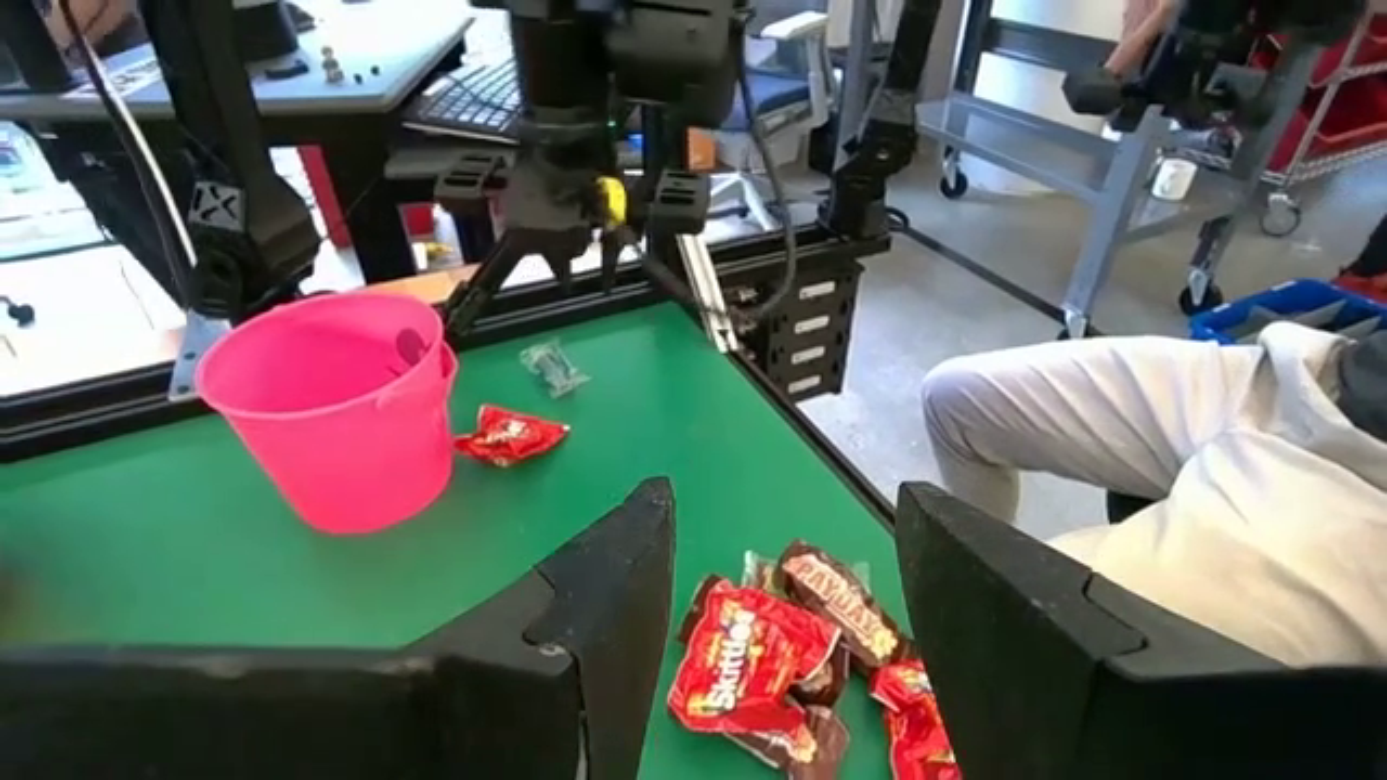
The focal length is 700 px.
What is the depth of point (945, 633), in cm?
8.2
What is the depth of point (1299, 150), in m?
2.459
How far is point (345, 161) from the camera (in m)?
0.855
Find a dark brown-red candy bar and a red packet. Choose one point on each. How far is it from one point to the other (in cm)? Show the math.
Dark brown-red candy bar: at (820, 583), depth ≈ 40.3 cm
Red packet: at (512, 436), depth ≈ 52.9 cm
Difference across the image ≈ 22.4 cm
Depth difference = 52.9 - 40.3 = 12.6 cm
Total distance = √(difference across the image² + depth difference²) = √(22.4² + 12.6²) = 25.7 cm
